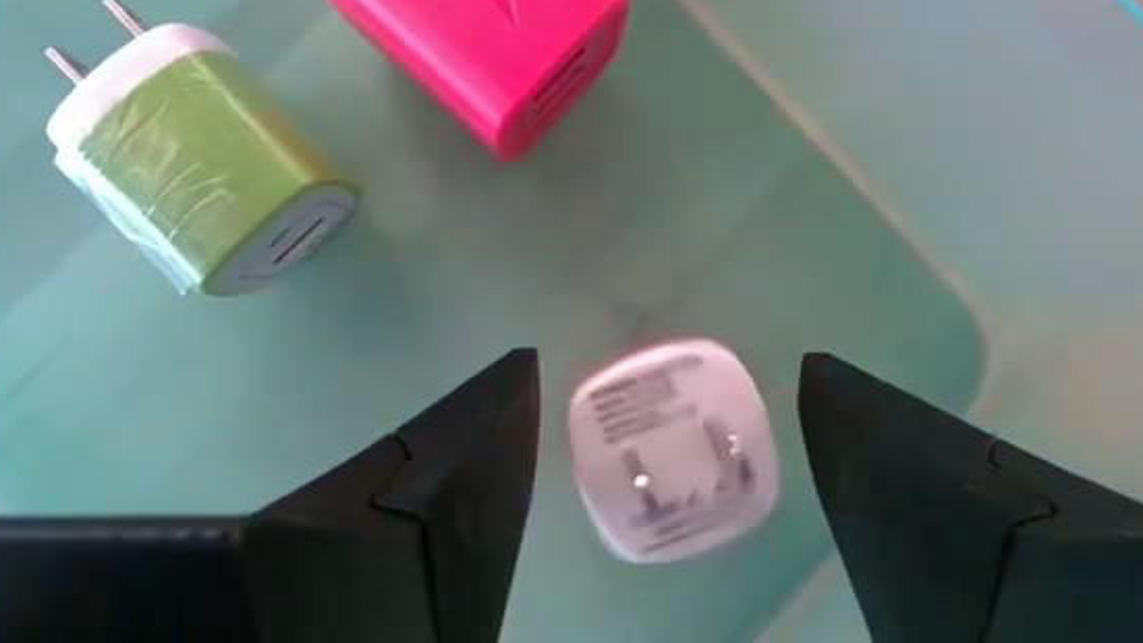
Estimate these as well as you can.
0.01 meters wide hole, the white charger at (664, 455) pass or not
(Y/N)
N.
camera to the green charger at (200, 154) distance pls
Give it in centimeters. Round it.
11 centimeters.
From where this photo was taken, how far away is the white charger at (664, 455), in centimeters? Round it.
10 centimeters.
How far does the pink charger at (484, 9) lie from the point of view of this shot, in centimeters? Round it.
11 centimeters.
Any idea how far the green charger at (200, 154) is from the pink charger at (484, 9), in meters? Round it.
0.05 meters.
